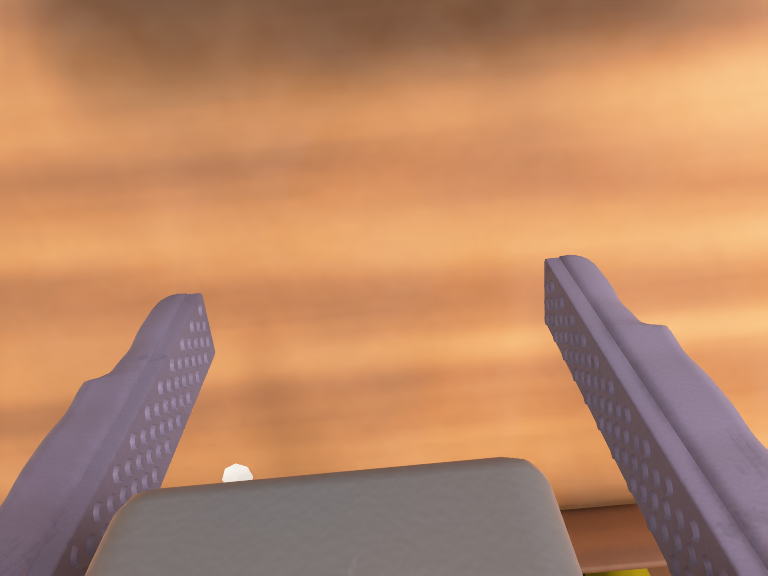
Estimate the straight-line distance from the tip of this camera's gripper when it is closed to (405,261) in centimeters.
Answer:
4.5

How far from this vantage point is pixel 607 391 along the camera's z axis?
11.9 centimetres

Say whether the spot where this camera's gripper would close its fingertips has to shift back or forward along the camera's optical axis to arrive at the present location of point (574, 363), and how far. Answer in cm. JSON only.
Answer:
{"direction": "back", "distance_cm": 2.5}

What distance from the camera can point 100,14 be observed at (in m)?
0.18

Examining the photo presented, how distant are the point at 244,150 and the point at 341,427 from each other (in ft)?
0.32

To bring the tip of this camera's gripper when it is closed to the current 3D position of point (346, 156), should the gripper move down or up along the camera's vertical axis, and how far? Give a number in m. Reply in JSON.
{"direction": "up", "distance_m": 0.042}

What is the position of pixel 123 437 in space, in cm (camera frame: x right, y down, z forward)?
(-4.3, 2.4, 11.4)

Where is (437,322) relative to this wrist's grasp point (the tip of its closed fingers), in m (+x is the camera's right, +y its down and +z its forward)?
(0.019, 0.006, 0.051)

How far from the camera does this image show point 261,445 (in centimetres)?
23.8

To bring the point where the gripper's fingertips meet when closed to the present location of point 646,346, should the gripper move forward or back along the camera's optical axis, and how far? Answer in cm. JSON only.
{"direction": "back", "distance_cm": 4.7}

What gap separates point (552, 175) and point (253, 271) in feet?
0.30

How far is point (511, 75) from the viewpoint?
0.619 ft

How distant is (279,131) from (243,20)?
0.03 m

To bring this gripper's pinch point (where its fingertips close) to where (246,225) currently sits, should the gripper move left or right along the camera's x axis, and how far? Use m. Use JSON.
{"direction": "left", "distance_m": 0.038}

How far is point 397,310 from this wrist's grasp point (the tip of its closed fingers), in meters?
0.05

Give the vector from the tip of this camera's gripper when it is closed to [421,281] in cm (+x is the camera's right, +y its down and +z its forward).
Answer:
(1.4, -0.6, 4.5)

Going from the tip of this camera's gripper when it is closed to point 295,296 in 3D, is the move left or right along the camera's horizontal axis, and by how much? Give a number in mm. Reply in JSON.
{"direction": "left", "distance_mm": 25}

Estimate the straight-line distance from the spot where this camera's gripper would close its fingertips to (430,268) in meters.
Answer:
0.05

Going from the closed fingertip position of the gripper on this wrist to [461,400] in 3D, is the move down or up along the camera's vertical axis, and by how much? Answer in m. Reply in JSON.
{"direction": "down", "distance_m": 0.033}

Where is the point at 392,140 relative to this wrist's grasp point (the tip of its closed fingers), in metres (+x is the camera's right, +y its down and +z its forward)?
(0.004, -0.046, 0.027)
